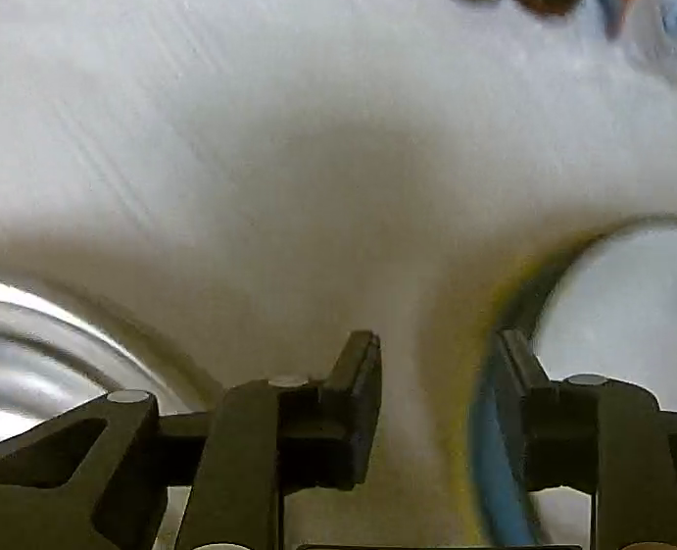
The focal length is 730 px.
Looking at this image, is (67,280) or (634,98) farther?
(634,98)

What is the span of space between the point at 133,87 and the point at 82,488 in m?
0.23

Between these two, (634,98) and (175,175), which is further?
(634,98)

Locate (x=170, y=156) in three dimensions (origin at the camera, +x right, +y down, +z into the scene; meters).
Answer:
(-0.064, -0.044, 0.273)

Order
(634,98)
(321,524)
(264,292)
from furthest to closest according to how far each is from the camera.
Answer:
1. (634,98)
2. (264,292)
3. (321,524)

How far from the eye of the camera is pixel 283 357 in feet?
0.86

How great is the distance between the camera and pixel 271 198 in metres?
0.28

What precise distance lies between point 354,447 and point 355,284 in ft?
0.57

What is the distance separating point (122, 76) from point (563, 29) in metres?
0.23

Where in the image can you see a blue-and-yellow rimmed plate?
(494, 455)

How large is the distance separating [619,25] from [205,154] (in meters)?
0.23

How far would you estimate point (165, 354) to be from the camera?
24.9 cm

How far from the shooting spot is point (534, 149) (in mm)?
324

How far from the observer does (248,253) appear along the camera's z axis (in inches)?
10.64

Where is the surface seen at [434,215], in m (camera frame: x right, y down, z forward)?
(0.039, -0.024, 0.298)

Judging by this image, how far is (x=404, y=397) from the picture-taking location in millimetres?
268

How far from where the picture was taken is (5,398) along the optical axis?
0.21m

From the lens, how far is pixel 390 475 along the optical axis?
25.6 centimetres
